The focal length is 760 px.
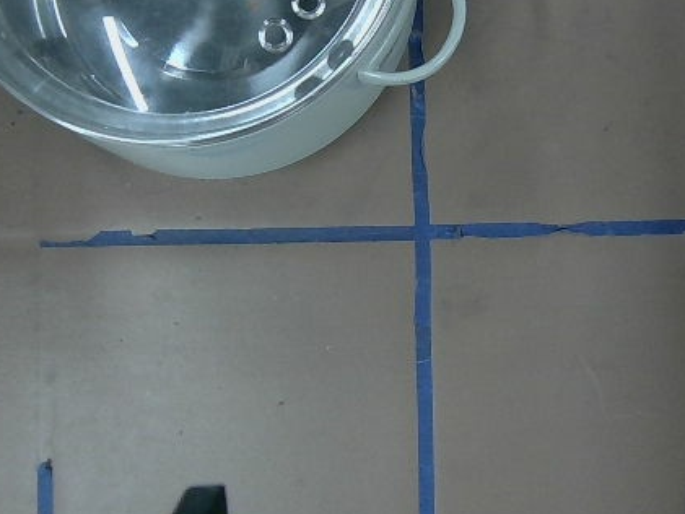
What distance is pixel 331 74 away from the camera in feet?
1.215

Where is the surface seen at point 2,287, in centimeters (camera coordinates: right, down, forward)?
(-22.3, 1.9, 51.7)

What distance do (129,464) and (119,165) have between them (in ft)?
0.645

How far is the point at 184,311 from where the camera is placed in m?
0.509

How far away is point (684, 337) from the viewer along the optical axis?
1.602 ft

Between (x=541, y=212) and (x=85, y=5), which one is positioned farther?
(x=541, y=212)

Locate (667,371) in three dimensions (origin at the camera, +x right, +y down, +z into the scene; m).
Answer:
(0.214, 0.076, 0.489)

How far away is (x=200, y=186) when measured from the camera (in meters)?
0.508

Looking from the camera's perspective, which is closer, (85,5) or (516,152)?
(85,5)

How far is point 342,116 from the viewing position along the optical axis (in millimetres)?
427

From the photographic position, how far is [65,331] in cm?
51.4

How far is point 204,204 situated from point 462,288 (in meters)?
0.180

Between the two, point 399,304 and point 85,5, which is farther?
point 399,304

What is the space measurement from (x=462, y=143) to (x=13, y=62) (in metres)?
0.269

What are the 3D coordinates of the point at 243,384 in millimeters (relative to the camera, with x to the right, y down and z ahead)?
(-65, 84, 507)

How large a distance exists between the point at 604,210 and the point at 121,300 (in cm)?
32.5

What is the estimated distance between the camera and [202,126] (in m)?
0.370

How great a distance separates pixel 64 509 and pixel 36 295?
0.464ft

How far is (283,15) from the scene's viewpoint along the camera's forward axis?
0.419 m

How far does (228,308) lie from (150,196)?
0.297ft

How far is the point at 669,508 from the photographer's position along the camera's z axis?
0.490 m
